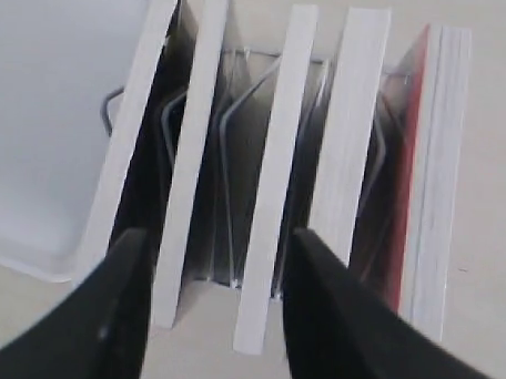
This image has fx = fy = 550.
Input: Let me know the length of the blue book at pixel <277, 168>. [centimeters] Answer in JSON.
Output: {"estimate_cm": 14.3}
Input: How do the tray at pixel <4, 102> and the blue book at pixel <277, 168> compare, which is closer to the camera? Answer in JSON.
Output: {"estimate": "blue book"}
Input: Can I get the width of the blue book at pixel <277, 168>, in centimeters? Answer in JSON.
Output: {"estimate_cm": 1.2}
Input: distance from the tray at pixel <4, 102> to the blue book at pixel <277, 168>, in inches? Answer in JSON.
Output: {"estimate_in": 12.9}
